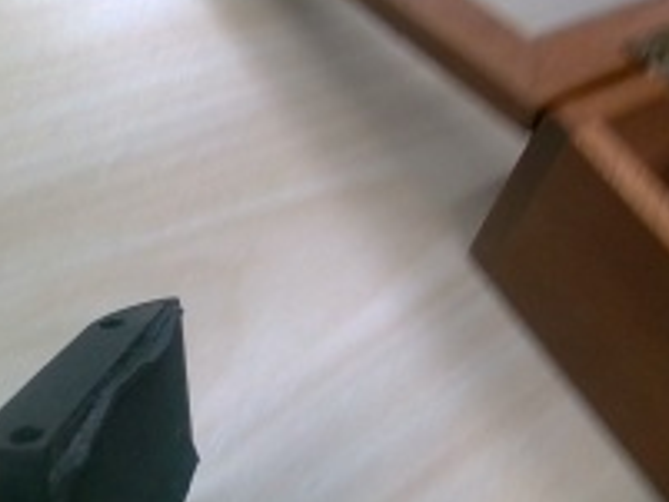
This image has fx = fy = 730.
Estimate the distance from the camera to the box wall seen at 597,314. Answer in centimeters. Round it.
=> 15
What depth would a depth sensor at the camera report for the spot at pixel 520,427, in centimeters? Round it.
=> 15
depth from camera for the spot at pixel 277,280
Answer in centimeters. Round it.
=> 17
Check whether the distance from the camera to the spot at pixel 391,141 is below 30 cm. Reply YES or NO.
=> YES
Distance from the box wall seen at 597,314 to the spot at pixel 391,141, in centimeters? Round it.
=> 7
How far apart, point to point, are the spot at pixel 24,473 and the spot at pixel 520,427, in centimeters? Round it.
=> 12
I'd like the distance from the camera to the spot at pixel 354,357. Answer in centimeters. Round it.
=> 16
